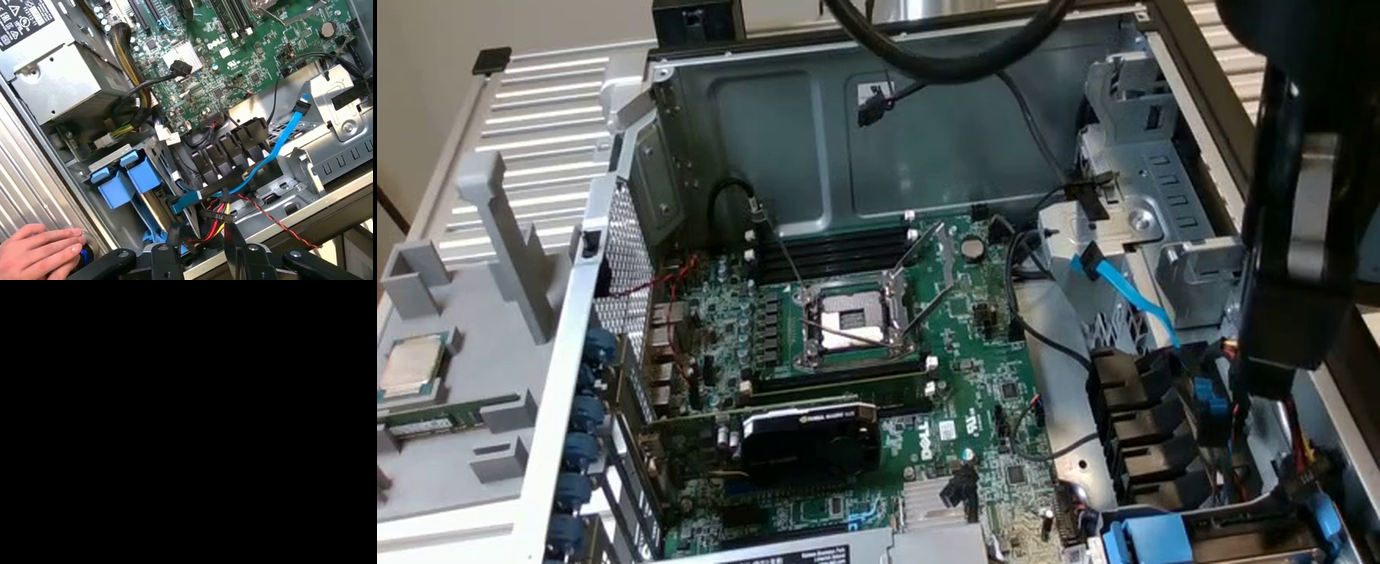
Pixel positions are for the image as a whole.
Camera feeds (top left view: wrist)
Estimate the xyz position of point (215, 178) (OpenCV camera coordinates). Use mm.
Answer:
(35, 43, 281)

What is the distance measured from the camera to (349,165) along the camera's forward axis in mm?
281

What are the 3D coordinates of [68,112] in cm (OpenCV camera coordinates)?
(-10.6, -2.7, 20.6)

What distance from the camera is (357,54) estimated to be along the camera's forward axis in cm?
35.1

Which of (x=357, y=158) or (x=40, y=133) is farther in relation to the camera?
(x=357, y=158)

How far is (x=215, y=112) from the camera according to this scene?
1.146 feet

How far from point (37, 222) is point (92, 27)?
33.2 centimetres

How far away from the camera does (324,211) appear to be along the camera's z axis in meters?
0.215

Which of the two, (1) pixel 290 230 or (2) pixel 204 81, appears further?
(2) pixel 204 81

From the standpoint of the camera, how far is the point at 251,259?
88 millimetres

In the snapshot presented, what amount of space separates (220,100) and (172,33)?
119 mm

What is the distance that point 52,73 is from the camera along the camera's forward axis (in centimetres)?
19.2

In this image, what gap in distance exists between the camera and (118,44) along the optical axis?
25.0 centimetres

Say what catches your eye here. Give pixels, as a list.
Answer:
- light blue data cable [280, 146]

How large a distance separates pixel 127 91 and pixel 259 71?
0.196 m

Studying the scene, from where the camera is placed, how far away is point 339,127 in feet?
0.899

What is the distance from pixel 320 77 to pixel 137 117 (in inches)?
8.72

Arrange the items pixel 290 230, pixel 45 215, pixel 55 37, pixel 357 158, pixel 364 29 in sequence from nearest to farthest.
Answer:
pixel 55 37 < pixel 290 230 < pixel 357 158 < pixel 364 29 < pixel 45 215
